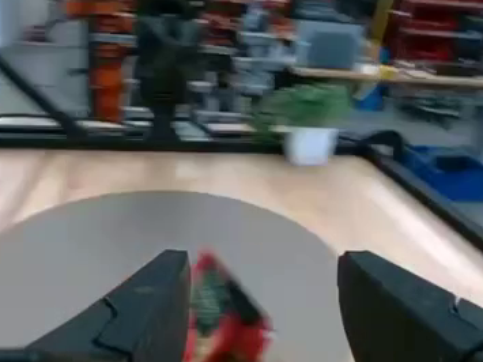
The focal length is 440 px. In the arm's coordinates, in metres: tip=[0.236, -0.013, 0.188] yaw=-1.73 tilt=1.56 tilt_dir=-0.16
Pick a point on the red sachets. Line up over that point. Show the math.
Red sachets: at (222, 312)
Spot straight below the gripper: below the image
Gap right in the image ≈ -0.005 m
Gap up in the image ≈ 0.109 m
Image right, in the arm's axes = (cos(yaw), sin(yaw)) = (cos(-1.73), sin(-1.73)) = (-0.159, -0.987)
Image up, in the arm's axes = (-sin(yaw), cos(yaw)) = (0.987, -0.159)
Move = gap right × image right + gap up × image up = -0.005 × (-0.159, -0.987) + 0.109 × (0.987, -0.159) = (0.108, -0.012) m
New position = tip + move = (0.236, -0.013) + (0.108, -0.012) = (0.344, -0.025) m
Distance to move = √(0.108² + (-0.012)²) = 0.109 m
Lined up before the move (within 0.02 m)? 0.109 ≥ 0.02, so no
